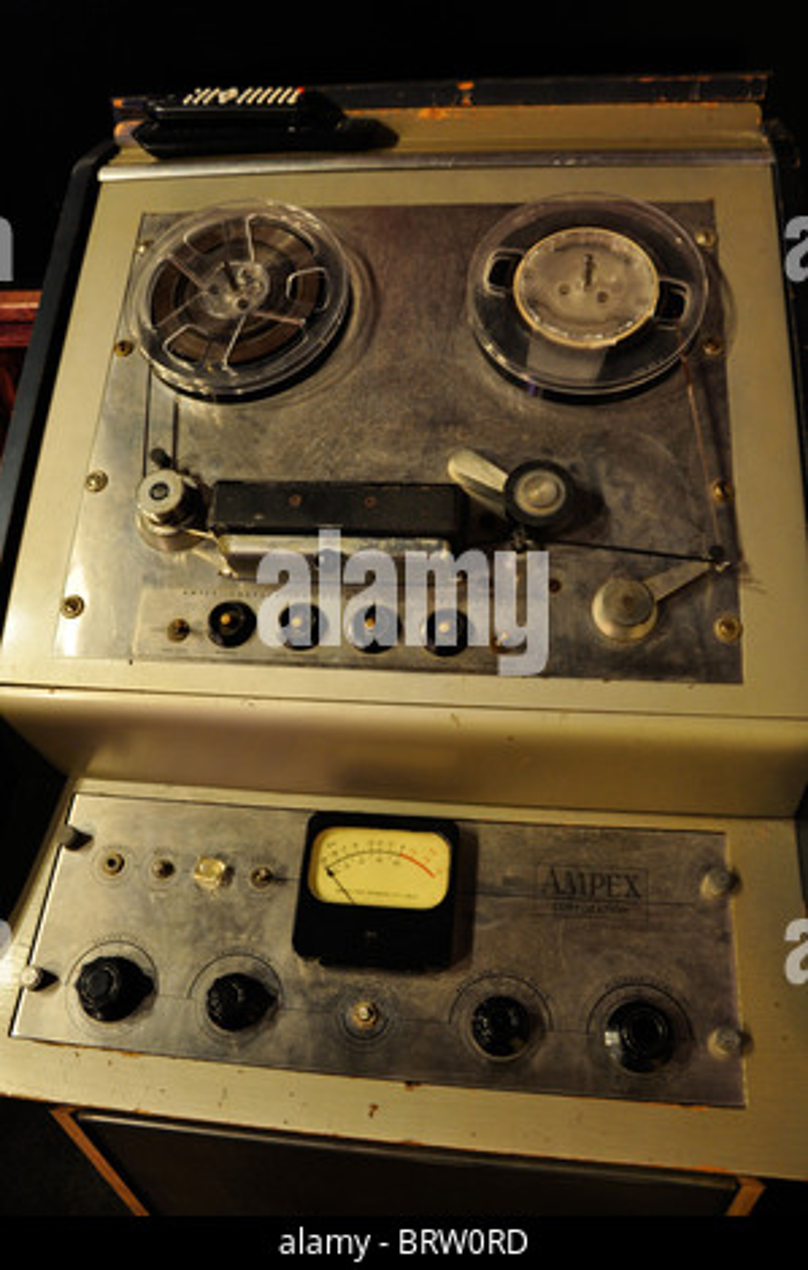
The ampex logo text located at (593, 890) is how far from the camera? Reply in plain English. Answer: The z-distance from the camera to the ampex logo text located at (593, 890) is 87.5 cm.
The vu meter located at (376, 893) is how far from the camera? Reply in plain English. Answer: The z-distance from the camera to the vu meter located at (376, 893) is 88.2 cm.
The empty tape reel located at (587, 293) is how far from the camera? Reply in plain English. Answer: The z-distance from the camera to the empty tape reel located at (587, 293) is 92.8 cm.
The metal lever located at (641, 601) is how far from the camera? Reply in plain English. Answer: The z-distance from the camera to the metal lever located at (641, 601) is 84.4 cm.
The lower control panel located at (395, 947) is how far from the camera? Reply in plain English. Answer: The z-distance from the camera to the lower control panel located at (395, 947) is 86.0 cm.
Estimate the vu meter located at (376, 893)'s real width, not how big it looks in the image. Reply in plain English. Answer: The real width of the vu meter located at (376, 893) is roughly 10.8 cm.
